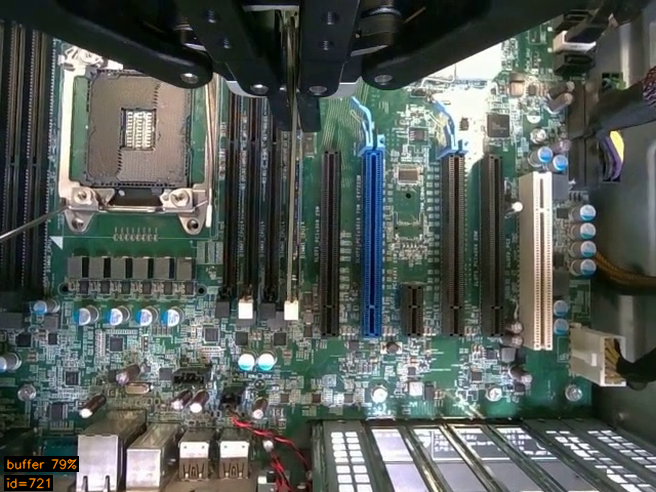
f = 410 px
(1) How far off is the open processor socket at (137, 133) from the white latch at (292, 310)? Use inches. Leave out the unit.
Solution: 4.6
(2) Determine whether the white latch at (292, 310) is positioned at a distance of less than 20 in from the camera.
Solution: yes
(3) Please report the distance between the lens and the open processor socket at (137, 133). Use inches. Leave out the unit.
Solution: 7.8
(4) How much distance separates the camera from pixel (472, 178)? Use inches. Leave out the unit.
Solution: 8.1
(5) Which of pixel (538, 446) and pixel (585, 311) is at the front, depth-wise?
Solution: pixel (538, 446)
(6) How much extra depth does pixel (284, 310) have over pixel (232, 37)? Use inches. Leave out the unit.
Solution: 4.4
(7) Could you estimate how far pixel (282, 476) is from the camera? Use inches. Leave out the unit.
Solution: 6.7
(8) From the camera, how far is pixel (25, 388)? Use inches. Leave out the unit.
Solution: 7.6
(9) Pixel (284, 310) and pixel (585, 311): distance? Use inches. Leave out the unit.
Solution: 6.1
